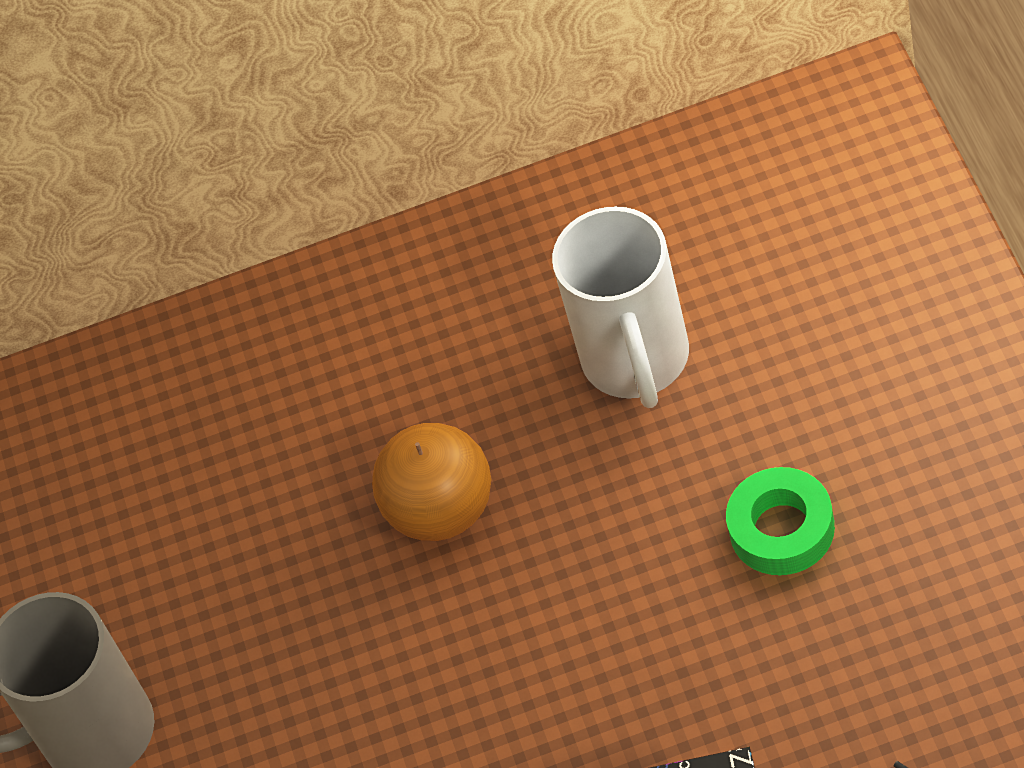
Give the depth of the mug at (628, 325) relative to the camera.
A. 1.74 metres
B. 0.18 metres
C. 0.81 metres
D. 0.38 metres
A
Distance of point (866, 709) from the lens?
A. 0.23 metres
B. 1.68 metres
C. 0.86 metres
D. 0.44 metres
B
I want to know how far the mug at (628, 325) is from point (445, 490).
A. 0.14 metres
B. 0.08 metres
A
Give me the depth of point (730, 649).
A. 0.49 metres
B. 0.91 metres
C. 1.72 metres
C
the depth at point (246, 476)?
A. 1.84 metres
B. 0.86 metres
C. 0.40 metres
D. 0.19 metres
A
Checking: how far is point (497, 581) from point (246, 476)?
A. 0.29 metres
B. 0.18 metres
B
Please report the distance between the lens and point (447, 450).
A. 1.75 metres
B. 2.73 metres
A
